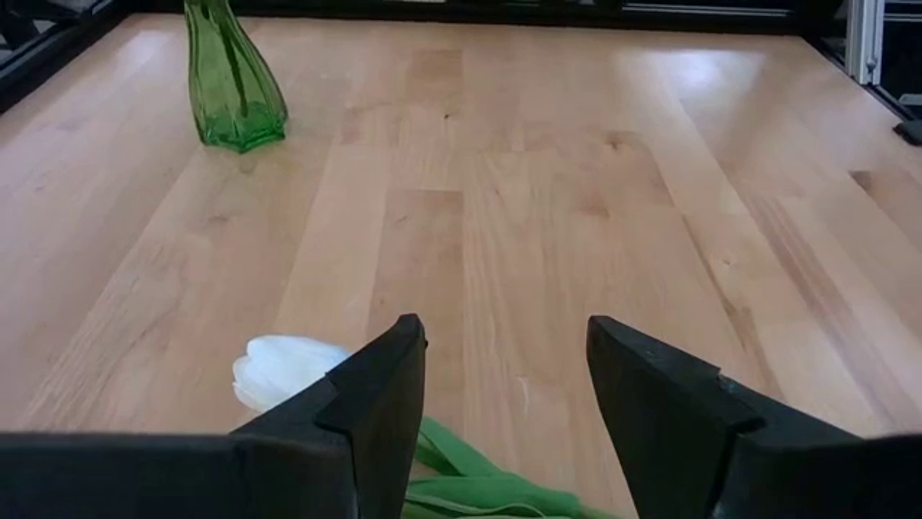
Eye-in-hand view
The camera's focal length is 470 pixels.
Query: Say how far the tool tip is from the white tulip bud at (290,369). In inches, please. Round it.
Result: My estimate: 3 in.
